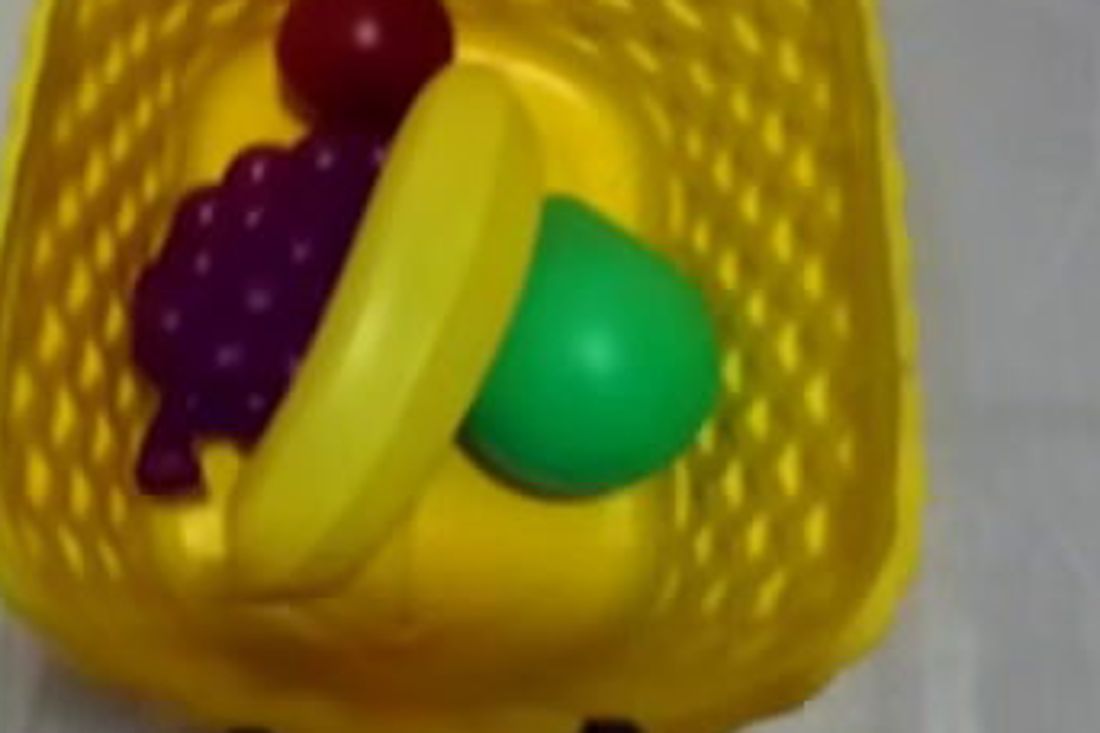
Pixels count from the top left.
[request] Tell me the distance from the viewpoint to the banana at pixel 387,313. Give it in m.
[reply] 0.254 metres
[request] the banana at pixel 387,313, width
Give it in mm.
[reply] 35 millimetres
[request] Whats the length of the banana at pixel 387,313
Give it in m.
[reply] 0.124 metres
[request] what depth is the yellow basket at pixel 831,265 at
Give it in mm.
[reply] 273 millimetres
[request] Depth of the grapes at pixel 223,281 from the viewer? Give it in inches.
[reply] 10.9 inches
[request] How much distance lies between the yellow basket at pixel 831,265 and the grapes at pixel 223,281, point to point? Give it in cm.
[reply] 13.7 centimetres
